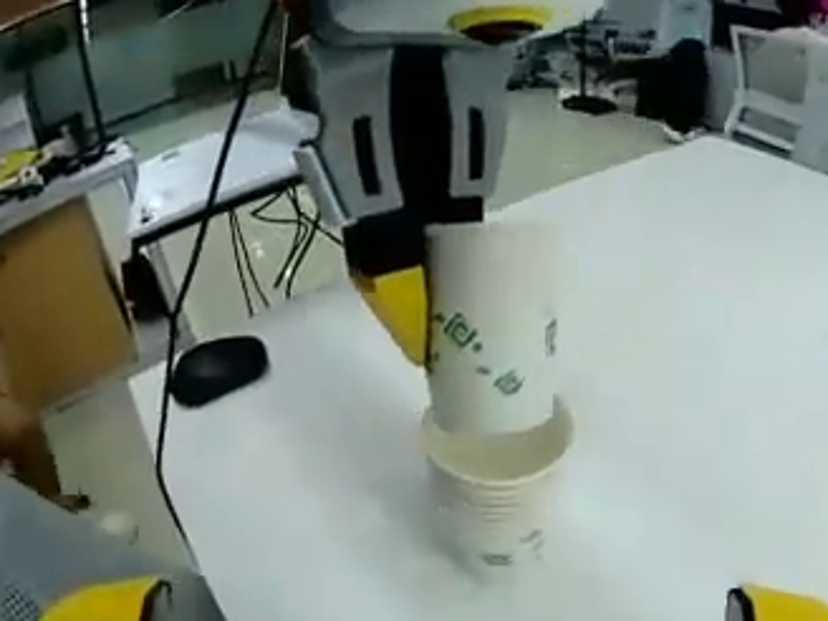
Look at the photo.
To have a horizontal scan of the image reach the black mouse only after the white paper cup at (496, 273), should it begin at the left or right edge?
right
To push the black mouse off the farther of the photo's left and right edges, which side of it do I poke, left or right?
left
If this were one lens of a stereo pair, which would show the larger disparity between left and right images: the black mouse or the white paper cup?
the white paper cup
